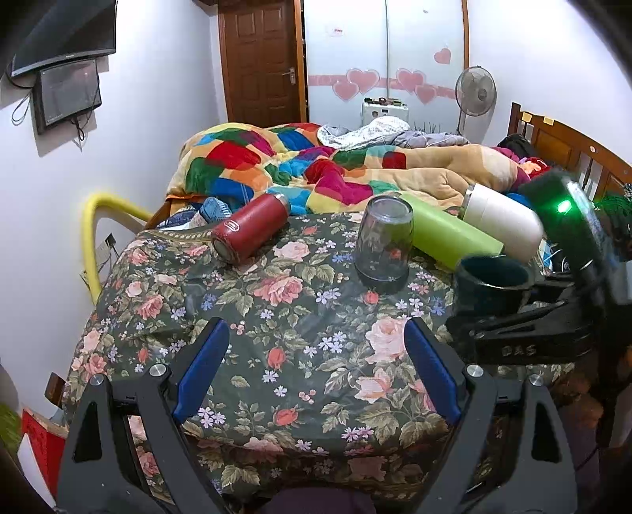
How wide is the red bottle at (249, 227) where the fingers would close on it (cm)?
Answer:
Roughly 6.0 centimetres.
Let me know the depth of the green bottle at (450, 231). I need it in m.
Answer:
Roughly 0.264 metres.
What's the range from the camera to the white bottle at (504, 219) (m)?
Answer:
Roughly 0.262 metres.
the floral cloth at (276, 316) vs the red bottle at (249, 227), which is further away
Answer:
The red bottle.
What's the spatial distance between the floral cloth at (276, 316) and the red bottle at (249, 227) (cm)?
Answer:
Roughly 12.3 centimetres.
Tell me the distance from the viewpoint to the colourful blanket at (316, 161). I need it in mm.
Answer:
Roughly 718 millimetres.
